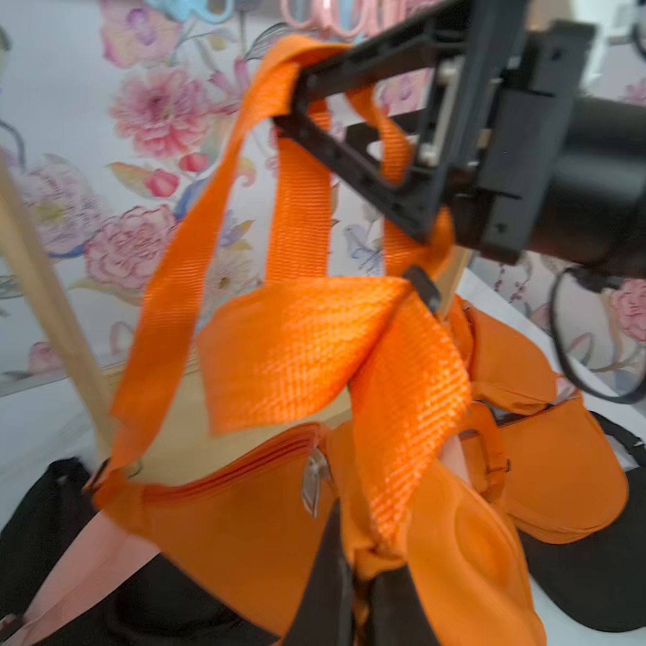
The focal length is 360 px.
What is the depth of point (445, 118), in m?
0.102
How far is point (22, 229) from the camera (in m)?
0.255
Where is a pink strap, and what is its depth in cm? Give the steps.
Location: (107, 553)
Endpoints: (55, 565), (90, 607)
Size in the image = √((90 − 55)² + (607 − 565)²) = 55 px
Real size ≈ 4.7 cm
Depth = focal length × real size / size in the image = 360 × 4.7 / 55 = 30.8 cm
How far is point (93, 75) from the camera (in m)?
0.411
